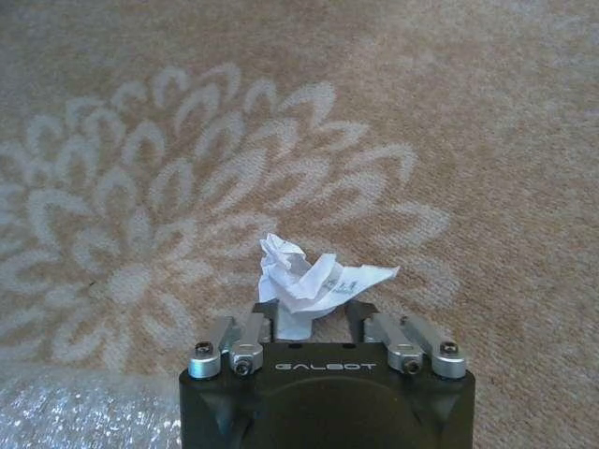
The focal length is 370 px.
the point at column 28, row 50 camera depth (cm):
41
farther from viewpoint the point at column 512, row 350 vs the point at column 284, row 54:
point at column 284, row 54
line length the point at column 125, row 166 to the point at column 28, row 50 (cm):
23
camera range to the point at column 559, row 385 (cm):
20
